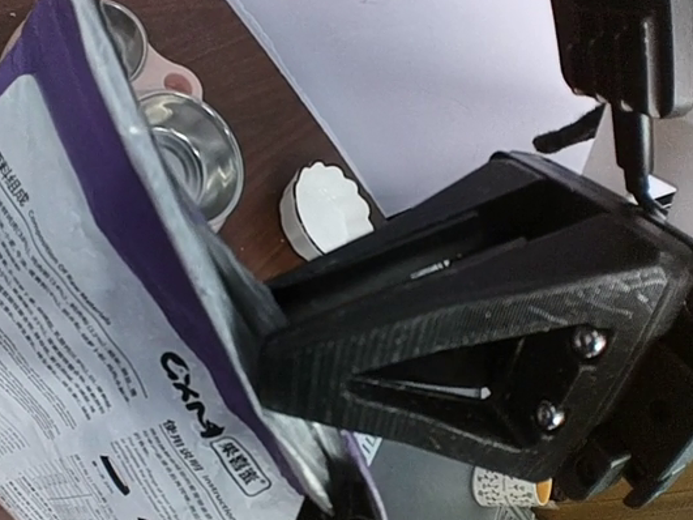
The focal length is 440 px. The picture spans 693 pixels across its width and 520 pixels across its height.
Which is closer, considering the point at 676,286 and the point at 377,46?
the point at 676,286

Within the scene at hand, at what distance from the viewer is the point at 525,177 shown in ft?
0.349

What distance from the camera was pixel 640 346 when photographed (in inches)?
3.23

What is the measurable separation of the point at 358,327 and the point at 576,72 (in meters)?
0.081

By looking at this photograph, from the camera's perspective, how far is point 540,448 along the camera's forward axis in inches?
3.67

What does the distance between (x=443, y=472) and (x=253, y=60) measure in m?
0.679

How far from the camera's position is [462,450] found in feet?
0.306

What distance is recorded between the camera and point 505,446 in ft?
0.306

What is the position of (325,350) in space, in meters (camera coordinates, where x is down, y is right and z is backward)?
(0.017, -0.004, -0.079)

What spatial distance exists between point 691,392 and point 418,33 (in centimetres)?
60.8

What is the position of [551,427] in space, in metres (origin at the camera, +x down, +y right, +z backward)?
(0.039, 0.048, -0.090)

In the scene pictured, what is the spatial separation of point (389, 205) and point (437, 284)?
690mm

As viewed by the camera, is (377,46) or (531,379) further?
(377,46)

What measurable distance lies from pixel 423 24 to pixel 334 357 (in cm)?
60.8

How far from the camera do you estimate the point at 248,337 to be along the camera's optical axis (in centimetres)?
8.5

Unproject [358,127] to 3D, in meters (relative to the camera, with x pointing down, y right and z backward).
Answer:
(-0.216, 0.020, -0.695)

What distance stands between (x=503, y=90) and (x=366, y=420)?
0.601 meters

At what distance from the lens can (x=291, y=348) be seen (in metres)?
0.080

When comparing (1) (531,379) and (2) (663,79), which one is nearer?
(2) (663,79)

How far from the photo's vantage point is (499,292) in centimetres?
7.6

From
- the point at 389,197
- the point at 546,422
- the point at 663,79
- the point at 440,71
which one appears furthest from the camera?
the point at 389,197

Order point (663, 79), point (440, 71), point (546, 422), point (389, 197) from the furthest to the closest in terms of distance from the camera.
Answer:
point (389, 197), point (440, 71), point (546, 422), point (663, 79)

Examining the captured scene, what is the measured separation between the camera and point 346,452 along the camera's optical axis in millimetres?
91
